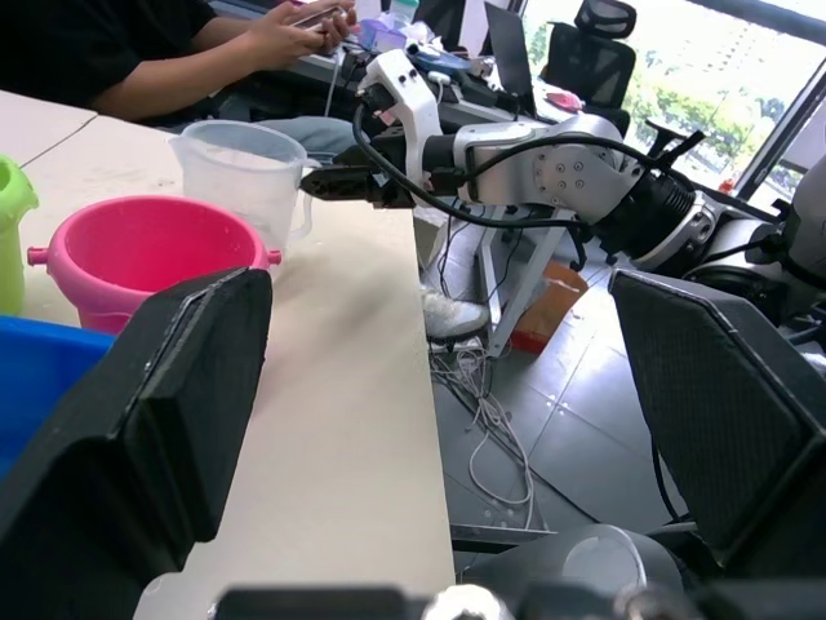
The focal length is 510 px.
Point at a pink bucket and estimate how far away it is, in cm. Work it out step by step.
Location: (121, 251)
Opposite edges: (59, 288), (231, 214)
Apparent span = sqrt((231 - 59)^2 + (288 - 214)^2) = 187 px
Physical span: about 10.1 cm
Distance = focal length * physical span / apparent span = 510 * 10.1 / 187 = 27.5 cm
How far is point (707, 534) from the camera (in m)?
0.072
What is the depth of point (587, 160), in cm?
35.3
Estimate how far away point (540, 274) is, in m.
1.257
